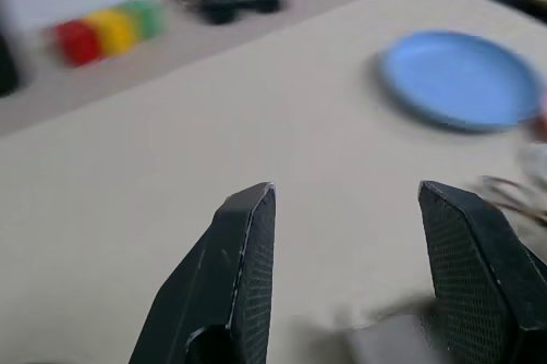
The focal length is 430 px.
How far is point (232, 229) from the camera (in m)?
0.075
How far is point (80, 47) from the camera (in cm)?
49.4
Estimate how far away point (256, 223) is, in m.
0.082
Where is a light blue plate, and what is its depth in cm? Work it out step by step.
Pixel: (502, 98)
Edge pixels: (383, 61), (540, 100)
Size in pixels = √((540 - 383)² + (100 - 61)²) = 162 px
Physical size ≈ 18.3 cm
Distance = focal length × physical size / size in pixels = 430 × 18.3 / 162 = 48.6 cm
